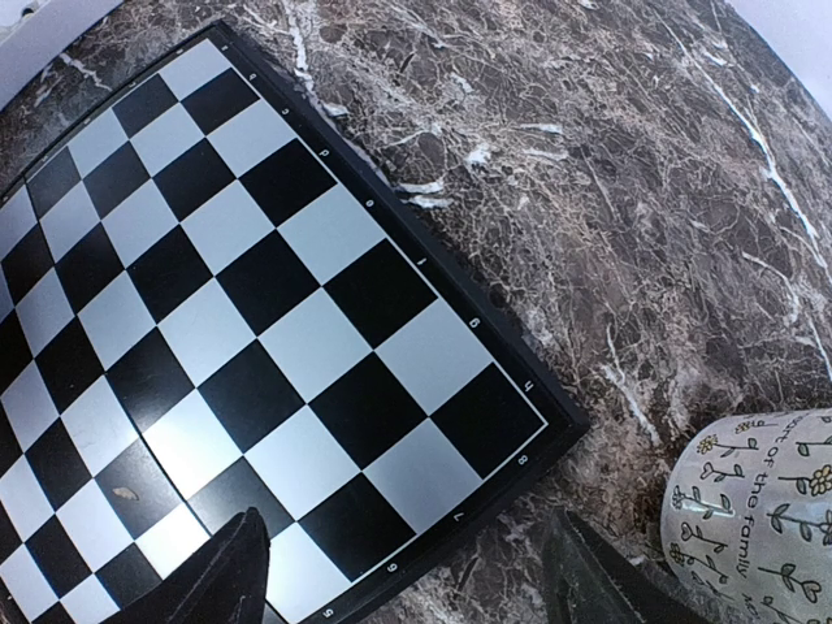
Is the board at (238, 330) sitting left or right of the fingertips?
Left.
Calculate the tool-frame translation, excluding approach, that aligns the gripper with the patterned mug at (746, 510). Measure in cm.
Right by 11.8 centimeters and down by 2.2 centimeters.
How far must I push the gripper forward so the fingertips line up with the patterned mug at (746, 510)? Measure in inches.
0.4 inches.
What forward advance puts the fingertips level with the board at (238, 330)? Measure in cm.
8.2 centimeters.
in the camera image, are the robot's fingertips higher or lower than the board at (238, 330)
Lower.
